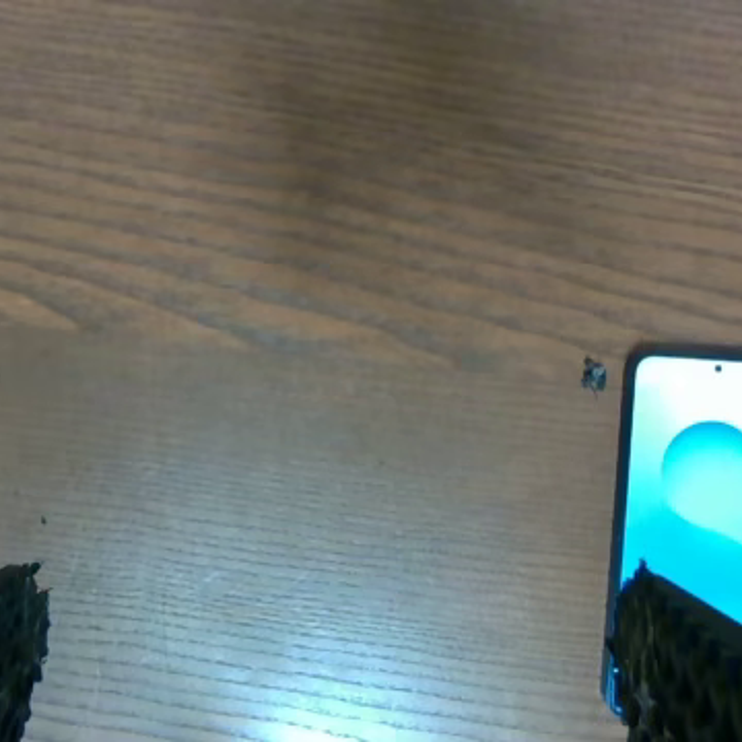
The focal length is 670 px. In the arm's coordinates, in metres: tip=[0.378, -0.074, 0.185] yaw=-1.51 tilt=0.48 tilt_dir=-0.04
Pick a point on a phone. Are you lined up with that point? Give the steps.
Phone: pixel (712, 394)
Spot straight below the gripper: (306, 461)
Offset right in the picture ≈ 0.172 m
Offset up in the picture ≈ 0.031 m
Picture right, in the arm's axes = (cos(yaw), sin(yaw)) = (cos(-1.51), sin(-1.51)) = (0.061, -0.998)
Picture up, in the arm's axes = (-sin(yaw), cos(yaw)) = (0.998, 0.061)
Move = offset right × picture right + offset up × picture up = 0.172 × (0.061, -0.998) + 0.031 × (0.998, 0.061) = (0.041, -0.170) m
Goal = tip + move = (0.378, -0.074) + (0.041, -0.170) = (0.419, -0.244) m
Distance to move = √(0.041² + (-0.170)²) = 0.175 m
Lined up (within 0.02 m)? 0.175 ≥ 0.02, so no
